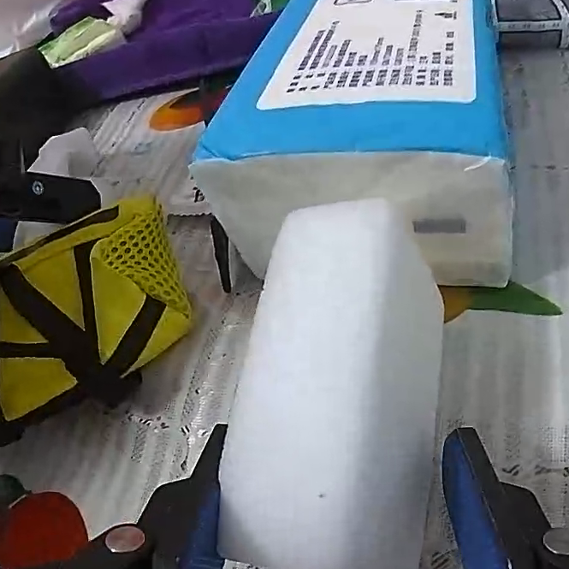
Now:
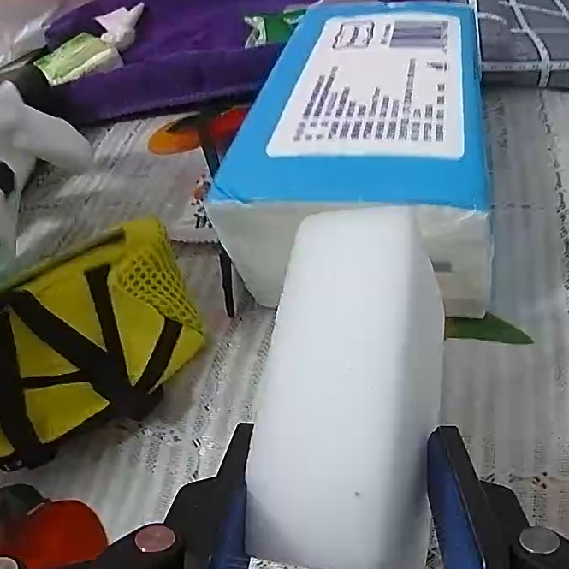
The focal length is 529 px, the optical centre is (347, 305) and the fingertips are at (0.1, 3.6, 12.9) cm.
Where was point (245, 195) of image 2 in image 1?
[234, 152]
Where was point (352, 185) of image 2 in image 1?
[350, 135]
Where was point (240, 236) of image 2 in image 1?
[228, 198]
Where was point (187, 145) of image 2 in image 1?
[190, 119]
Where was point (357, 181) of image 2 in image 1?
[356, 131]
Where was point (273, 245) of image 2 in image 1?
[265, 207]
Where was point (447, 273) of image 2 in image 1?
[460, 233]
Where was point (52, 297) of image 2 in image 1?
[38, 273]
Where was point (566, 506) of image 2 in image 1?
out of view
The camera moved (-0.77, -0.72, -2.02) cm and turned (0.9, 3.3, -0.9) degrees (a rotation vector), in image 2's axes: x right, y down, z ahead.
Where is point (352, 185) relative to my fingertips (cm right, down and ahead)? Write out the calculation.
In image 1: (350, 135)
Lens distortion: too large to triangulate
Estimated depth ≈ 15.4 cm
Right of the camera = (x - centre x) · depth / focal length = (352 - 347) · 15.4 / 529 = 0.1 cm
Down from the camera = (y - centre y) · depth / focal length = (185 - 305) · 15.4 / 529 = -3.5 cm
From the fingertips = (right, down, depth) - fingertips = (0.1, -3.5, 15.4) - (0.1, 3.6, 12.9) = (0.0, -7.1, 2.5) cm
Between the fingers? no
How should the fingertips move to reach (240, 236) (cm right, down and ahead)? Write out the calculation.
In image 1: (228, 198)
Lens distortion: small
With the camera's turn undone = (228, 198) rotated by (-0.9, -3.3, 0.9) degrees = (198, 203)
Parallax in x = 198 - 240 = -42 px
Pixels from centre = 198 - 347 = -149 px
Depth = (focal length · move right - pixels from centre · move ahead) / parallax = (529 · (-0.77) - (-149) · (-2.02)) / (-42) = (-407.33 - 300.98) / (-42) = -708.31 / (-42) = 16.9 cm
Right of the camera = (x - centre x) · depth / focal length = (240 - 347) · 16.9 / 529 = -3.4 cm
Down from the camera = (y - centre y) · depth / focal length = (236 - 305) · 16.9 / 529 = -2.2 cm
From the fingertips = (right, down, depth) - fingertips = (-3.4, -2.2, 16.9) - (0.1, 3.6, 12.9) = (-3.5, -5.8, 4.0) cm
Between the fingers? no
